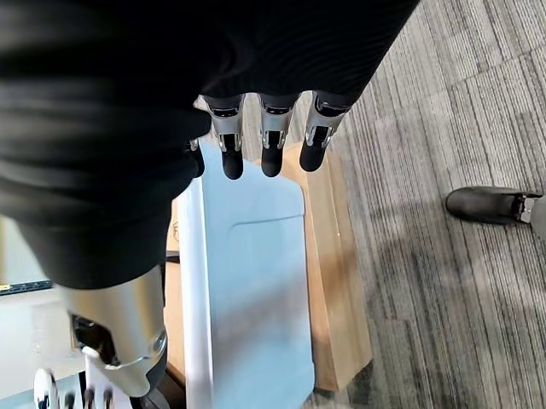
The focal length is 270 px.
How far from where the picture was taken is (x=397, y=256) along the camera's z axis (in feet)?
1.88

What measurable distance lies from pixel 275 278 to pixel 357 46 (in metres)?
0.37

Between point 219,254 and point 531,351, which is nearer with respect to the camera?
point 219,254

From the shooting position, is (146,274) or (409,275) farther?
(409,275)

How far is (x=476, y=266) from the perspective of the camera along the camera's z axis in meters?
0.50

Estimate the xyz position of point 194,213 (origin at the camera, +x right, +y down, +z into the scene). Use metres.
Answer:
(-0.070, -0.004, 0.286)

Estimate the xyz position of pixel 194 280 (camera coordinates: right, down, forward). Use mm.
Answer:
(-69, 67, 283)

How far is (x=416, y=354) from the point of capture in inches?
21.67

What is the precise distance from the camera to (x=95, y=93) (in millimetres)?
45

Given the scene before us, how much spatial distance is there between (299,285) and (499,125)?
1.536 feet

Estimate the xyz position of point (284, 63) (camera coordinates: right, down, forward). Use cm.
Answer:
(0.7, -4.2, 7.3)

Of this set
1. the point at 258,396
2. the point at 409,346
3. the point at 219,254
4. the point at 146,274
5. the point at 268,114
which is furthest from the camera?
the point at 409,346

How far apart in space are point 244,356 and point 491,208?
0.47 meters

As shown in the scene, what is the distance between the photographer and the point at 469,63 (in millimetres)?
516

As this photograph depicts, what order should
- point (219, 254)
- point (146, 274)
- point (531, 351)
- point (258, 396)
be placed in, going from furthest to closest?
point (531, 351) → point (258, 396) → point (219, 254) → point (146, 274)

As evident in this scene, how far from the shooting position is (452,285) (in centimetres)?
51.8

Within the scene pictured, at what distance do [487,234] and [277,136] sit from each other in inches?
20.86

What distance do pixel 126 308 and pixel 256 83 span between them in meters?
0.07

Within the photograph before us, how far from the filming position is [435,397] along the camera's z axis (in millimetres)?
533

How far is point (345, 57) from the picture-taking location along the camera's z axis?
74 mm

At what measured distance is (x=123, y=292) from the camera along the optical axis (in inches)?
2.59

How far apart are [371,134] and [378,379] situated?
552 mm

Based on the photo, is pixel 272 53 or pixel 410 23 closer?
pixel 272 53
